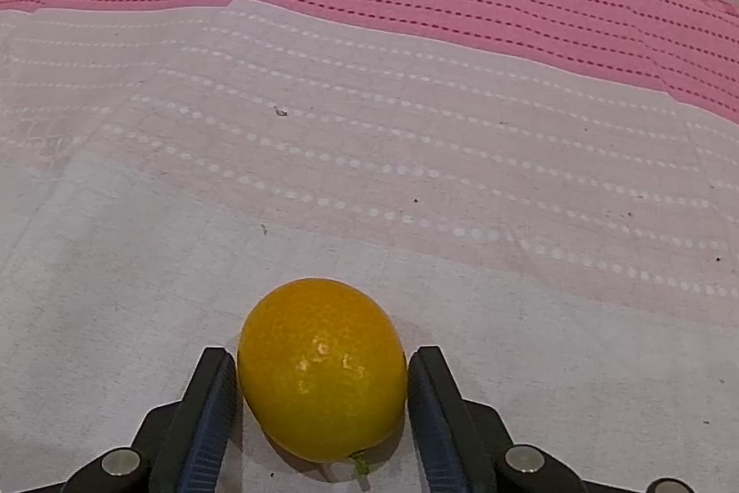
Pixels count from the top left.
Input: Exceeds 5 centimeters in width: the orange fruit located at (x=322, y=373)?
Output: No.
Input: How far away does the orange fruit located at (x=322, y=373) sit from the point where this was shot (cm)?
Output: 9.7 centimeters.
